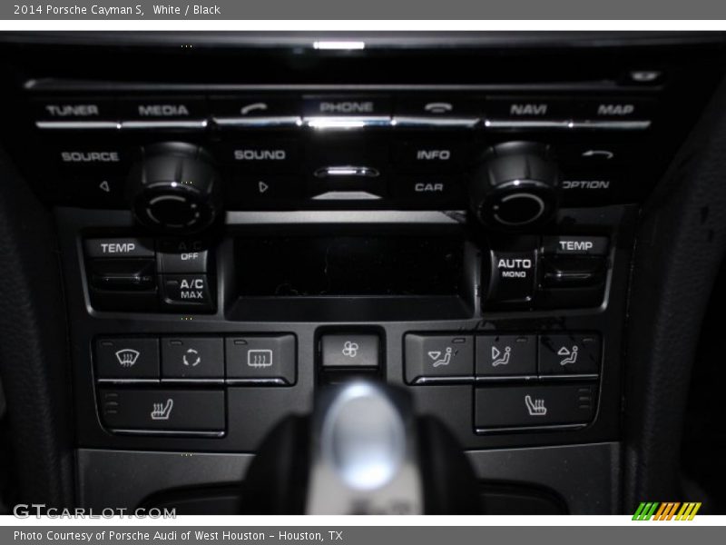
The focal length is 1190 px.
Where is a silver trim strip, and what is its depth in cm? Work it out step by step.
Pixel: (345, 217)
Edge pixels: (225, 217), (463, 215)
Size in the image = √((463 - 225)² + (217 - 215)²) = 238 px
True size ≈ 8.2 cm
Distance from the camera = focal length × true size / size in the image = 1190 × 8.2 / 238 = 41.0 cm
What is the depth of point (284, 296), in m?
0.425
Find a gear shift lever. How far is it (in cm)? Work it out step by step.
Pixel: (361, 460)
Edge pixels: (254, 460), (466, 460)
Size in the image = 466 - 254 = 212 px
True size ≈ 5.8 cm
Distance from the camera = focal length × true size / size in the image = 1190 × 5.8 / 212 = 32.6 cm
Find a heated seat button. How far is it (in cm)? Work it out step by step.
Pixel: (163, 411)
Edge pixels: (101, 408), (224, 412)
Size in the image = √((224 - 101)² + (412 - 408)²) = 123 px
True size ≈ 4.4 cm
Distance from the camera = focal length × true size / size in the image = 1190 × 4.4 / 123 = 42.6 cm
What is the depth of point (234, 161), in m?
0.383
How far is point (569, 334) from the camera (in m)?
0.422
